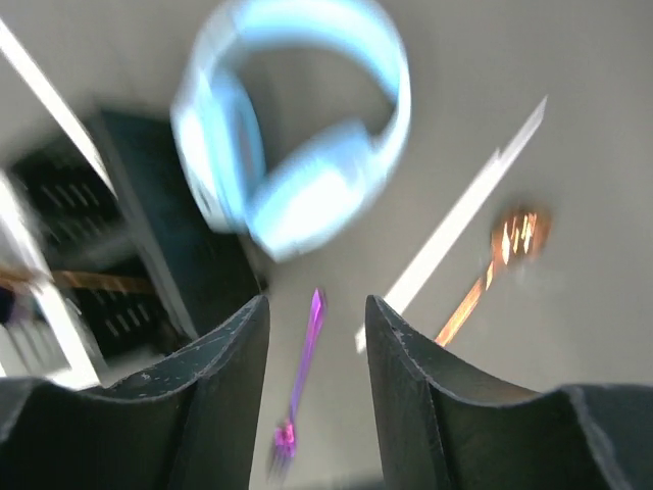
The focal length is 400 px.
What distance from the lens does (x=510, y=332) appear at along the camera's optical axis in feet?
1.18

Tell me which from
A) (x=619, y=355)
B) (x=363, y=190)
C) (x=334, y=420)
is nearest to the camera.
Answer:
(x=363, y=190)

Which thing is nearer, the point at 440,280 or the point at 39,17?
the point at 440,280

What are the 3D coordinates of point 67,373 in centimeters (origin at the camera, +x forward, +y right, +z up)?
(34.2, -22.4, -10.8)

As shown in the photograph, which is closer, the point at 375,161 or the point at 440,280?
the point at 375,161

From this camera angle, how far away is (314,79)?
0.36 m

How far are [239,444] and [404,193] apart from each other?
0.30 m

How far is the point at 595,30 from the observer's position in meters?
0.31

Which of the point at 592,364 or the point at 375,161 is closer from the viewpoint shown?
the point at 375,161

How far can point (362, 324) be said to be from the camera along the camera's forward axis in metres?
0.39

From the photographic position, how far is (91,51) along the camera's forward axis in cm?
41.5

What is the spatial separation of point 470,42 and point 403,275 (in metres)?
0.21

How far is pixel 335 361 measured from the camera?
40.7 cm

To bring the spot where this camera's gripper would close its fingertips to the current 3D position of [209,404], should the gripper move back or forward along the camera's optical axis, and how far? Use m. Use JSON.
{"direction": "back", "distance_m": 0.081}

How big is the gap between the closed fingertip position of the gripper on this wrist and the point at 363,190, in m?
0.16

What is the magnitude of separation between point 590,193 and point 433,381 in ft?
1.08

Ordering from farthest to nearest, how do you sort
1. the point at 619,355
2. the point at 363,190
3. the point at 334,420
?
the point at 334,420 > the point at 619,355 > the point at 363,190

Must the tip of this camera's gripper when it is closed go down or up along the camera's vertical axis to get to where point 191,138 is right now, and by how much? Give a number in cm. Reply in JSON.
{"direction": "up", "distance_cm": 10.4}

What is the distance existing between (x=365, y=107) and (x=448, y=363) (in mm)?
312

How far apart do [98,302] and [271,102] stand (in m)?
0.23

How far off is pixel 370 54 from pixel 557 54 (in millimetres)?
149

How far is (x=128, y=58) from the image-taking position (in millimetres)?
406

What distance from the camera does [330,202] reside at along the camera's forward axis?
0.29 m

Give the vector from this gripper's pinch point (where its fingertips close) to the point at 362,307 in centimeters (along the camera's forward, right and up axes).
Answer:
(24.1, 3.9, -3.8)

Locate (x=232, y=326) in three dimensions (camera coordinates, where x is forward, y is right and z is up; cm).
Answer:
(10.9, -2.6, -2.1)

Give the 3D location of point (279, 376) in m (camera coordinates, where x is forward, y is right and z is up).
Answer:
(0.426, -0.051, -0.136)

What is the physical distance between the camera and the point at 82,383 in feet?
1.06
